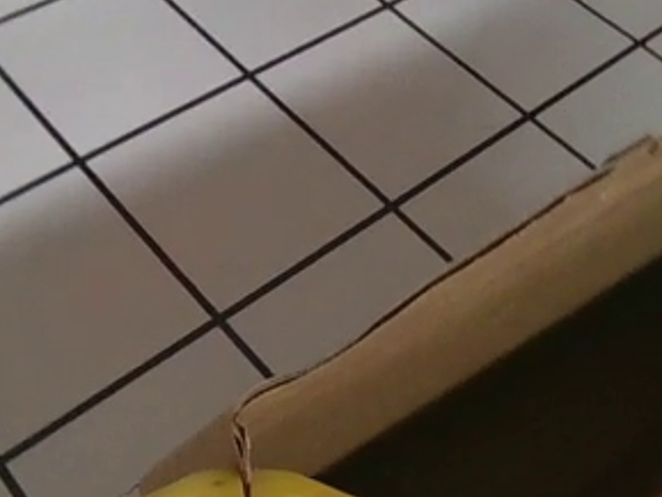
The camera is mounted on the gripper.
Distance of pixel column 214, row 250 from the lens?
380 mm
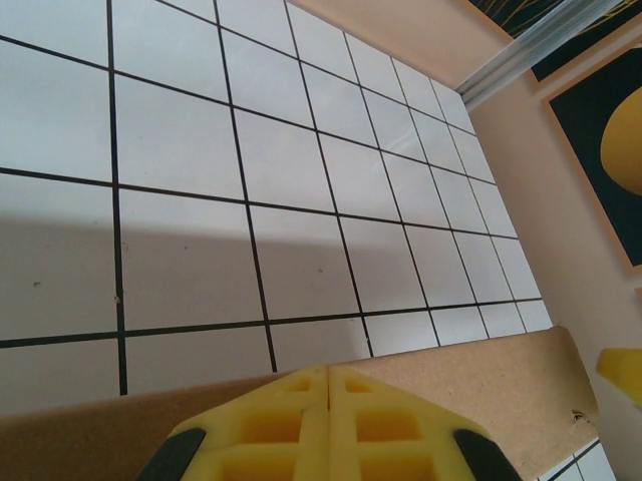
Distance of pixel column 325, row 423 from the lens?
66 mm
